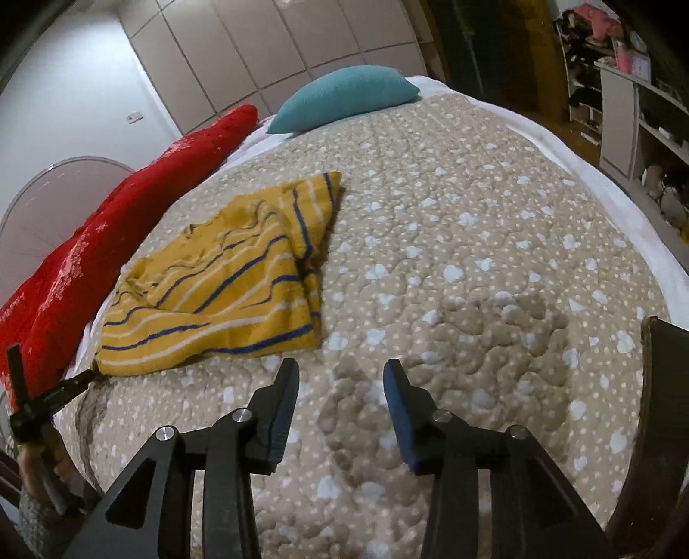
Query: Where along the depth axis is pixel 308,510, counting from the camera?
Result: 114 millimeters
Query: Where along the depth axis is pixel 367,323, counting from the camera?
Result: 179 millimeters
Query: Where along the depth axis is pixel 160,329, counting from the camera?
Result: 211 millimeters
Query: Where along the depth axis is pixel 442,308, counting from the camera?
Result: 165 millimeters
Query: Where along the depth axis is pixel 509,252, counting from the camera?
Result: 169 millimeters
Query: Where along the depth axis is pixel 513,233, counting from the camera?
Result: 178 millimeters
